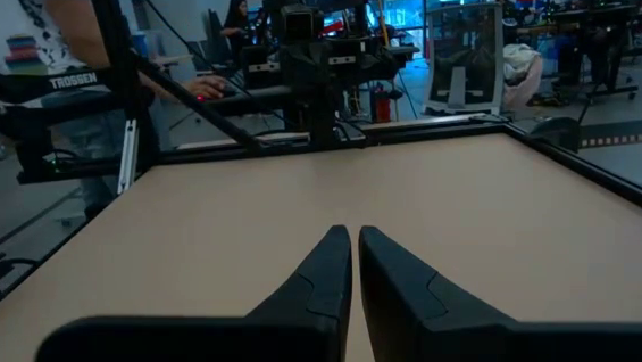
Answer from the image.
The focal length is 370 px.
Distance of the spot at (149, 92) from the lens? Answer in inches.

28.8 inches

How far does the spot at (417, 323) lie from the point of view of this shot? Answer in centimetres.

6.4 centimetres

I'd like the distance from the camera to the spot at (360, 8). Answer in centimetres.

115.6 centimetres

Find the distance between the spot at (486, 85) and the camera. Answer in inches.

88.7 inches

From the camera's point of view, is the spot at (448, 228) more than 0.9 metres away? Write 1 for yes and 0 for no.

0

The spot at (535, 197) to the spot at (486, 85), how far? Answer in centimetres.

201.1 centimetres

